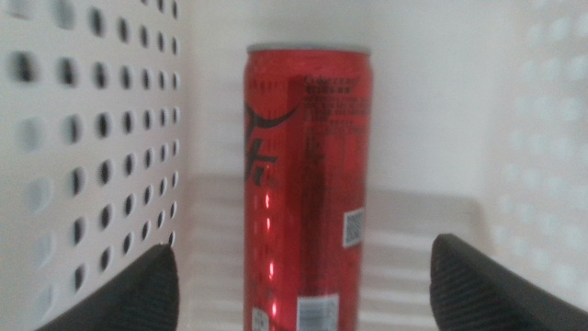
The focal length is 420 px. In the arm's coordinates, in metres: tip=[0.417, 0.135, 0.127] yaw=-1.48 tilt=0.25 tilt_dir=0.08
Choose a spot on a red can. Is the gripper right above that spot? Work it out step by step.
Red can: at (308, 184)
Where the gripper would land: (304, 226)
Gap right in the image ~ 0.003 m
Gap up in the image ~ 0.018 m
Image right, in the arm's axes = (cos(yaw), sin(yaw)) = (cos(-1.48), sin(-1.48)) = (0.091, -0.996)
Image up, in the arm's axes = (-sin(yaw), cos(yaw)) = (0.996, 0.091)
Move = gap right * image right + gap up * image up = 0.003 * (0.091, -0.996) + 0.018 * (0.996, 0.091) = (0.018, -0.001) m
Goal = tip + move = (0.417, 0.135) + (0.018, -0.001) = (0.435, 0.134) m
Distance to move = sqrt(0.018**2 + (-0.001)**2) = 0.018 m
Lined up (within 0.02 m)? 0.018 < 0.02, so yes
